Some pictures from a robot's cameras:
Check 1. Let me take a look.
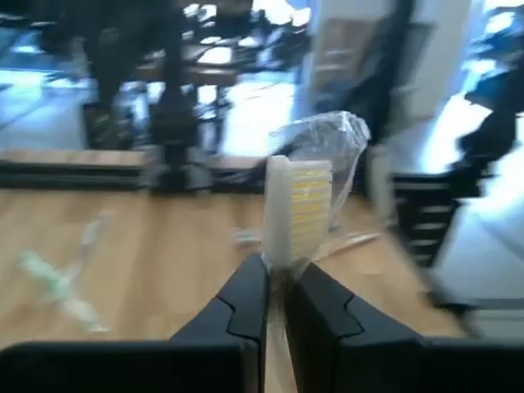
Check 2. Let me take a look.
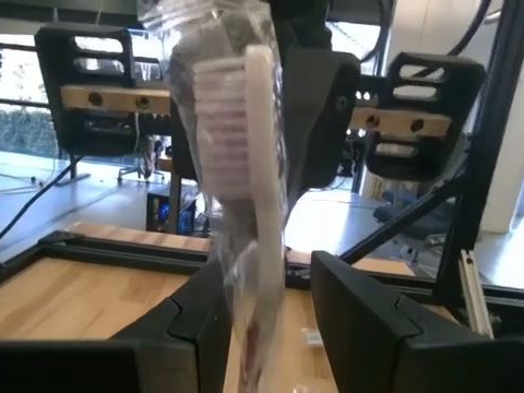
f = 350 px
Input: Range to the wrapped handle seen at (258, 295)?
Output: Approximately 8.3 centimetres.
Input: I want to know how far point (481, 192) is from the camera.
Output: Approximately 57.7 centimetres.
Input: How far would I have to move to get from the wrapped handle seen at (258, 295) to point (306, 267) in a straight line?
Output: Approximately 58.3 centimetres.
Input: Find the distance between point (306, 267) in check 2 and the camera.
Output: Approximately 65.0 centimetres.
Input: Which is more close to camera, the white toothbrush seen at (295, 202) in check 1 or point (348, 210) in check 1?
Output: The white toothbrush seen at (295, 202) in check 1.
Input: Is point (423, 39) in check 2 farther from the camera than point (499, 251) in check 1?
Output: Yes.
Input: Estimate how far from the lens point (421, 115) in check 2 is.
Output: Approximately 16.2 centimetres.
